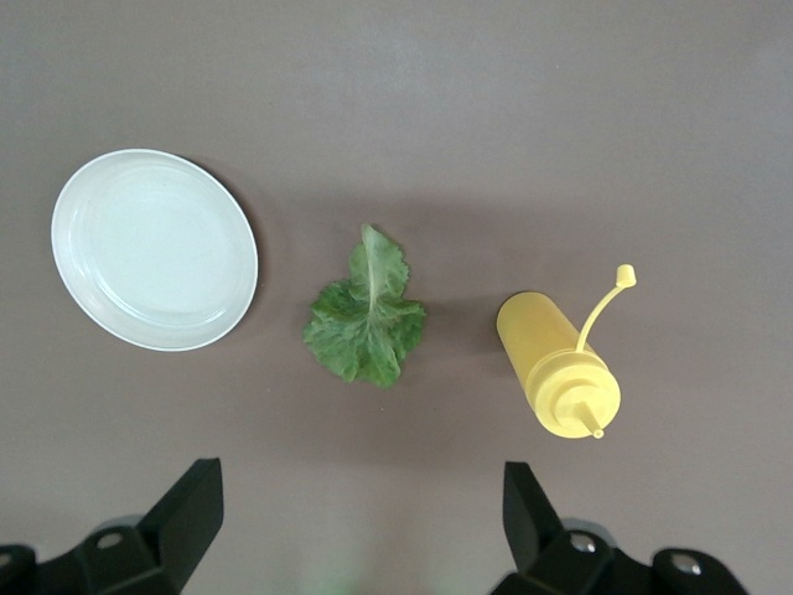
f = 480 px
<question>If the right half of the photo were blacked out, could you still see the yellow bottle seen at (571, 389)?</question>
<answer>no</answer>
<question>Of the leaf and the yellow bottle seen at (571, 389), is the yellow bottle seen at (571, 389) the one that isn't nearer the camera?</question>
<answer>no</answer>
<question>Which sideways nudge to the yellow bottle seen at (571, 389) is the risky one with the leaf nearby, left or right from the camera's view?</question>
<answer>left</answer>
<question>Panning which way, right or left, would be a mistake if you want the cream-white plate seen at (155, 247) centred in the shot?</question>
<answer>right</answer>
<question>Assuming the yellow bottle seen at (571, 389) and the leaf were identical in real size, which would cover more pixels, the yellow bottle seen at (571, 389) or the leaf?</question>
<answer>the yellow bottle</answer>
